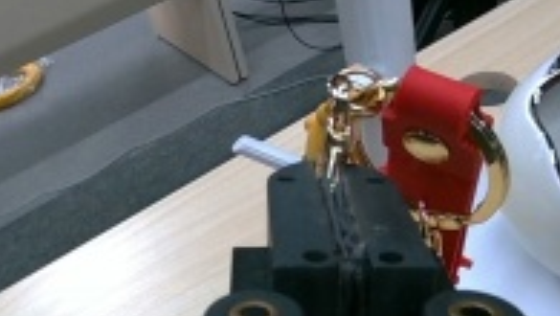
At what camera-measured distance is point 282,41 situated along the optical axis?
203.2cm

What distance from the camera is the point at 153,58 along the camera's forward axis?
2.15 m

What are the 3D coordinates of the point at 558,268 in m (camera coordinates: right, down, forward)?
(0.130, 0.052, 0.290)

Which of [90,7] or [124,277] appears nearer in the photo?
[124,277]

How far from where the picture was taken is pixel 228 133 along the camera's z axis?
5.627 ft

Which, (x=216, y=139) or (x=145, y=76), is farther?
(x=145, y=76)

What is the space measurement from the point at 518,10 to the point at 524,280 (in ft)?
1.10

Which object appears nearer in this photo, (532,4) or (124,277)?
(124,277)

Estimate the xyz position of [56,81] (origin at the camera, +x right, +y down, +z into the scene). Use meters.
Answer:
(-0.779, -0.264, 2.166)

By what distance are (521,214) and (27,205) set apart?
154.9 centimetres

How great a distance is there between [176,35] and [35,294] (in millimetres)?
1786

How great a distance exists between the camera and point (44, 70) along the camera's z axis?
225.0cm

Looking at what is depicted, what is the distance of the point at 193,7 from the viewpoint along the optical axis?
6.124ft

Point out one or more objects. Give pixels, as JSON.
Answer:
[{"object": "keychain", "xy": [429, 133]}]

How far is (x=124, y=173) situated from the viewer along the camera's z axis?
1.66m

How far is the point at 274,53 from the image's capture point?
1989 mm

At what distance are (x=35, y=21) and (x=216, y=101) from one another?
1.850 ft

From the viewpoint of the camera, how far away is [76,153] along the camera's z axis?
1.78 m
